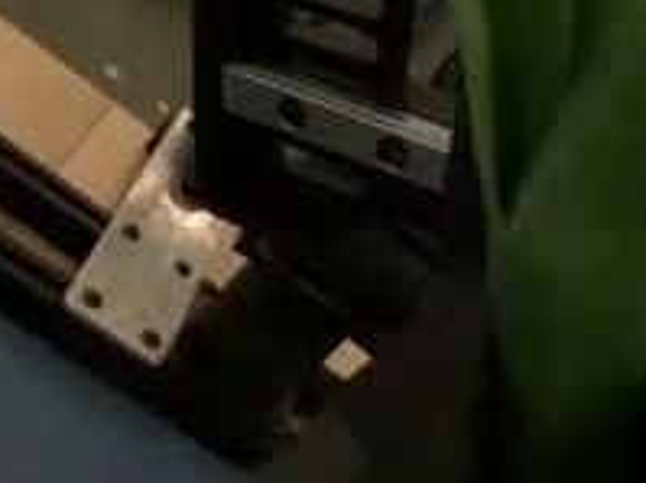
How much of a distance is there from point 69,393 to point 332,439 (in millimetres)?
404

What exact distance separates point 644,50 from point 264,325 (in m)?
0.39

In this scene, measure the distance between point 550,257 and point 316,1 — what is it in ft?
0.37

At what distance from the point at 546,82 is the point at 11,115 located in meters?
0.50

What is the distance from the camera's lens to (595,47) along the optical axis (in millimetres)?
84

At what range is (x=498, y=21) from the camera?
83mm

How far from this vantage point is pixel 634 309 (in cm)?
8.4

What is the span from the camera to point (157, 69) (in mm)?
2346

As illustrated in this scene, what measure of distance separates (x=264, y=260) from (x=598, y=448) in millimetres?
375

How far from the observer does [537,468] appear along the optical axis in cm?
8.9

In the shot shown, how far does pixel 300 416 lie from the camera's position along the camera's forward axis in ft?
1.66

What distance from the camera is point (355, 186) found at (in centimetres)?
19.5

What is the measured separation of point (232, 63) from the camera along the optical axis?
0.19 m

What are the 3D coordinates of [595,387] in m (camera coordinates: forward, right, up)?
(0.086, 0.023, -0.012)

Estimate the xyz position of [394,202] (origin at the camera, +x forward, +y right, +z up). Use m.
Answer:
(0.190, 0.013, 0.007)

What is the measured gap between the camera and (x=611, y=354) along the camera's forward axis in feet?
0.28

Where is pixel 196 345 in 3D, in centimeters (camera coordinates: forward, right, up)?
(48.2, -5.4, -4.5)
